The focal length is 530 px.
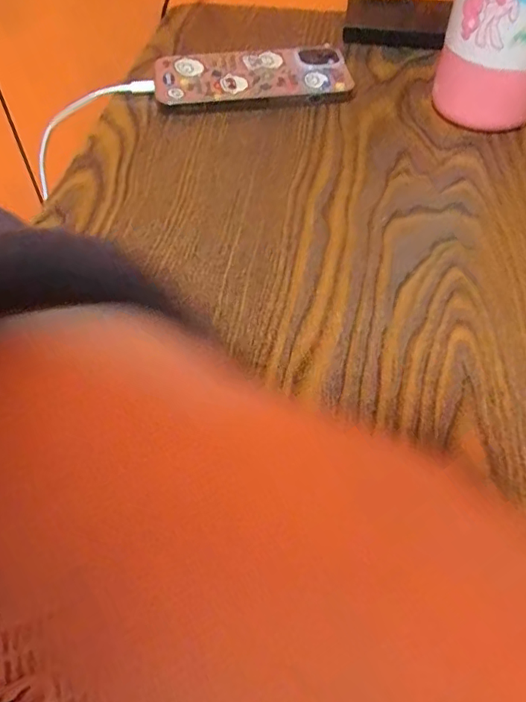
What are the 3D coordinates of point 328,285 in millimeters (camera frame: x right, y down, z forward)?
(34, -34, 277)

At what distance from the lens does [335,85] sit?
0.378 m

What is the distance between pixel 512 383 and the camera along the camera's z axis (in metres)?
0.242

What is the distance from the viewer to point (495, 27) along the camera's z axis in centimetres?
30.7

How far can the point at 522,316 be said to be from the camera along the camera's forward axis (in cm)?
26.6

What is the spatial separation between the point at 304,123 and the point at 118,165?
0.429ft

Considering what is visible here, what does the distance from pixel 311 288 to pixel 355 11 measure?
0.313 m

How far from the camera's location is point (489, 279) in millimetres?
281

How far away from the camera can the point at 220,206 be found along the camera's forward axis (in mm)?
311

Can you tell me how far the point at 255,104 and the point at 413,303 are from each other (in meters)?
0.198

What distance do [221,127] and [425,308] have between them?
19.5cm

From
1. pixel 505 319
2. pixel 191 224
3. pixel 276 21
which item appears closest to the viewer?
pixel 505 319

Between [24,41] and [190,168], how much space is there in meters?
0.230

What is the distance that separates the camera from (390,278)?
28.2 centimetres

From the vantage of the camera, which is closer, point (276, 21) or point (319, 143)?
point (319, 143)

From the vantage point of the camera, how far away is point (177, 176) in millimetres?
325

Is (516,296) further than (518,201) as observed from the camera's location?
No

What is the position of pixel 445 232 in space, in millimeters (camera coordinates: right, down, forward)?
(104, -68, 304)

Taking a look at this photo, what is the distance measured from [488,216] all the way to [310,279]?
0.392 ft

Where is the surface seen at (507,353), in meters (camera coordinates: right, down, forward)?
(0.116, 0.001, 0.252)

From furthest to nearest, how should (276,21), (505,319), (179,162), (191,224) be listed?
1. (276,21)
2. (179,162)
3. (191,224)
4. (505,319)

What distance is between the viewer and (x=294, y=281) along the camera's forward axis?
27.9 centimetres
